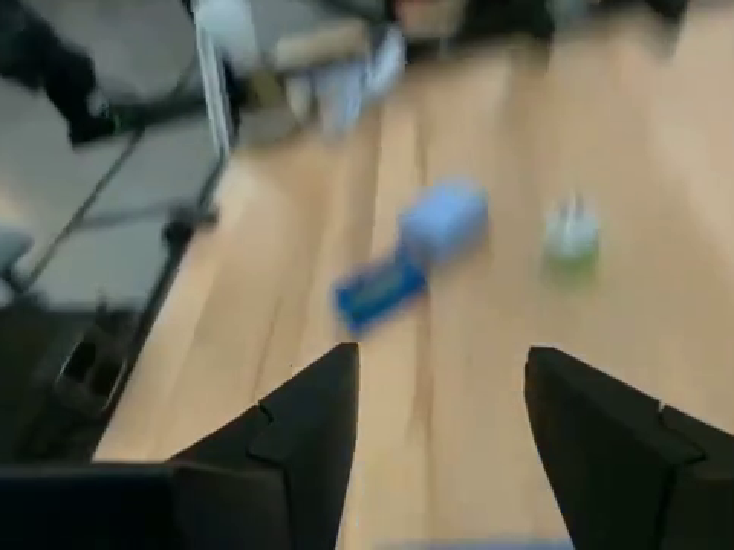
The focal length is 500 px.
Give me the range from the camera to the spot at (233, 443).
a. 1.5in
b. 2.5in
b.
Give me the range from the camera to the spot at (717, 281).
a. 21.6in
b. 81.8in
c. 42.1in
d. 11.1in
d.
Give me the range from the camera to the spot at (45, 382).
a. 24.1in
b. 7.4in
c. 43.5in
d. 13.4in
d.
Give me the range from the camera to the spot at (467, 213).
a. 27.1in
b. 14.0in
b.
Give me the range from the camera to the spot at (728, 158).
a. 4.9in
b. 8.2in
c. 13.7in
c.
